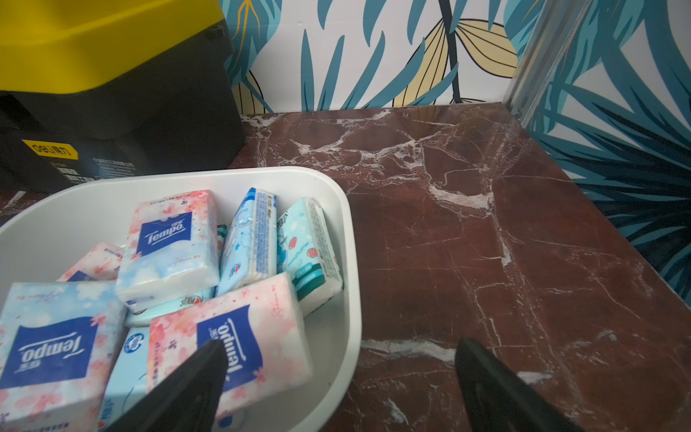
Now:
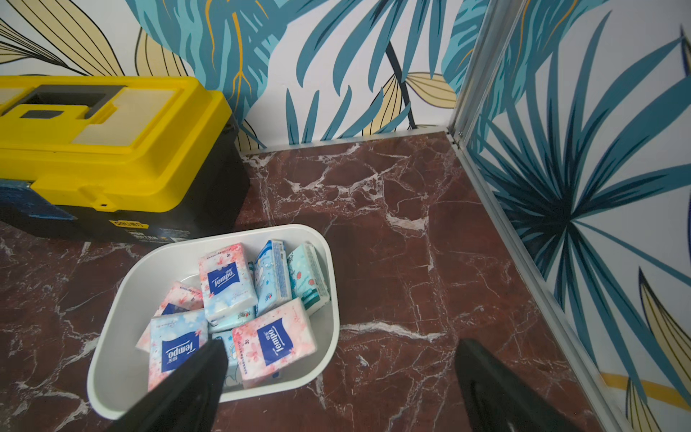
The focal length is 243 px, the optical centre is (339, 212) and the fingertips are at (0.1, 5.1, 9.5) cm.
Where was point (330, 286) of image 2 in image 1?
[346, 268]
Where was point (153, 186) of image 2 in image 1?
[49, 36]
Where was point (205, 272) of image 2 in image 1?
[140, 222]
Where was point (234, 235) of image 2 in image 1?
[199, 175]
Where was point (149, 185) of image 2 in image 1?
[43, 35]
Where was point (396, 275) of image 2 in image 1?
[449, 268]
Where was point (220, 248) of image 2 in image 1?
[175, 193]
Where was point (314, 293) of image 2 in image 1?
[315, 271]
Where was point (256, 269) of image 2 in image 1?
[228, 234]
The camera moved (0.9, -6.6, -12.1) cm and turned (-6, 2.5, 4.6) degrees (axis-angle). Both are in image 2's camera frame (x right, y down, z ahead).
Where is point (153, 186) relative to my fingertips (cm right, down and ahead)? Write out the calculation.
Match in image 1: (49, 36)
Lens distortion: small
With the camera's turn undone = (49, 36) rotated by (6, -2.5, -4.6) degrees = (-22, 10)
Shift in y = 10 - 186 = -176 px
Pixels from centre = 10 - 212 = -202 px
Depth = (focal length * move down - pixels from centre * move ahead) / shift = (243 * (-6.6) - (-202) * (-12.1)) / (-176) = (-1603.8 - 2444.2) / (-176) = -4048 / (-176) = 23.0 cm
Right of the camera ~ -17.6 cm
Down from the camera ~ -2.3 cm
From the fingertips = (right, down, depth) - fingertips = (-17.6, -2.3, 23.0) - (0.1, 5.1, 9.5) = (-17.7, -7.4, 13.5) cm
Would closing now pinch that exact spot? no
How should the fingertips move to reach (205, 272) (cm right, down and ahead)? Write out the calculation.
Match in image 1: (140, 222)
Lens distortion: small
With the camera's turn undone = (140, 222) rotated by (6, -2.5, -4.6) degrees = (123, 213)
Shift in x = 123 - 205 = -82 px
Pixels from centre = 123 - 339 = -216 px
Depth = (focal length * move right - pixels from centre * move ahead) / shift = (243 * 0.9 - (-216) * (-12.1)) / (-82) = (218.7 - 2613.6) / (-82) = -2394.9 / (-82) = 29.2 cm
Right of the camera ~ -16.1 cm
Down from the camera ~ 6.8 cm
From the fingertips = (right, down, depth) - fingertips = (-16.1, 6.8, 29.2) - (0.1, 5.1, 9.5) = (-16.2, 1.7, 19.7) cm
Would closing now pinch that exact spot? no
